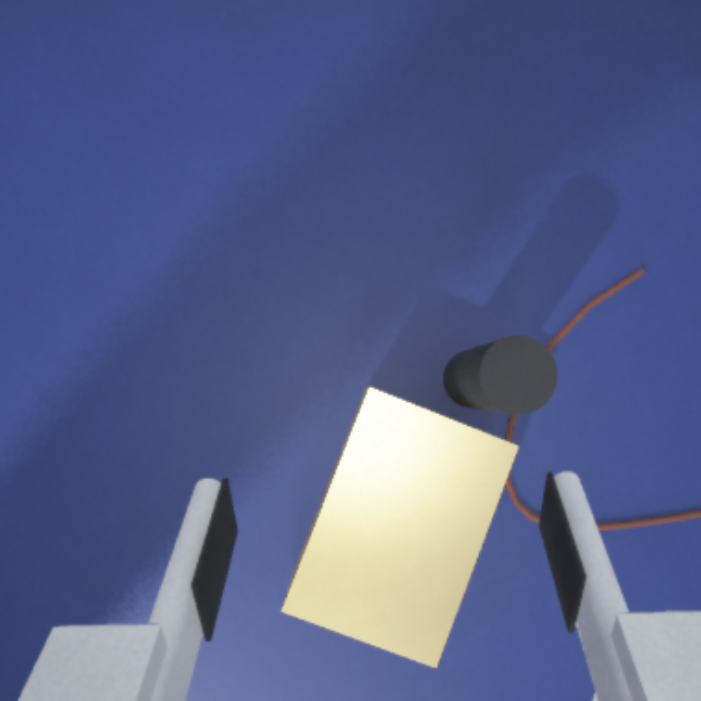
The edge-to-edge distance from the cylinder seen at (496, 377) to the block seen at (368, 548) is 0.9 centimeters.
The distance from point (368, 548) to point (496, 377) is 8.5 centimeters.
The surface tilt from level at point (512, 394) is 0°.
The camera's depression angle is 86°.
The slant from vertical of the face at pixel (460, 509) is 90°.
